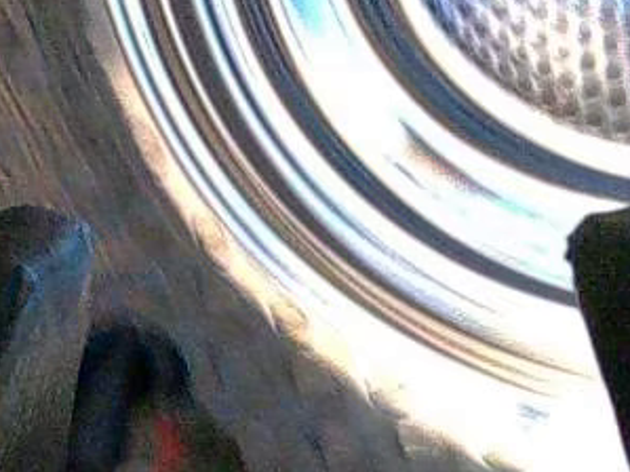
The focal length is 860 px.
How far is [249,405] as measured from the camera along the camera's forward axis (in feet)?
1.369

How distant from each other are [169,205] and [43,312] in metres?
0.404

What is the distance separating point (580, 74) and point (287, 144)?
0.158m

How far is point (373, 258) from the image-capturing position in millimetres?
471

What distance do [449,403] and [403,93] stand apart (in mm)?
175

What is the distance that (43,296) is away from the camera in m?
0.073

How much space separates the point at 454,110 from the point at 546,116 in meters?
0.048

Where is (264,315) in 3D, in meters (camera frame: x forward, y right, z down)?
(0.453, -0.027, 0.042)

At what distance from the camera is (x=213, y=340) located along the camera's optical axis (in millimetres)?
441

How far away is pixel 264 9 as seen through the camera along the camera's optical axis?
485 millimetres

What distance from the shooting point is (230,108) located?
48.1 centimetres

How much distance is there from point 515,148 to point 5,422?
433 millimetres

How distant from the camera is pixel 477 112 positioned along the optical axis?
47.9 centimetres

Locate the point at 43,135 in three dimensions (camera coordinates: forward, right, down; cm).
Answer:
(45.5, -14.9, -5.5)

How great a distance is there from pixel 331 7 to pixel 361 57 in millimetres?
33

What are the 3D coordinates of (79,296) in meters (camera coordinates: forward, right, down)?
(0.089, -0.025, 0.006)

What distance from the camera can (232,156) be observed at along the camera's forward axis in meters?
0.480

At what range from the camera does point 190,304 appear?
45.1cm
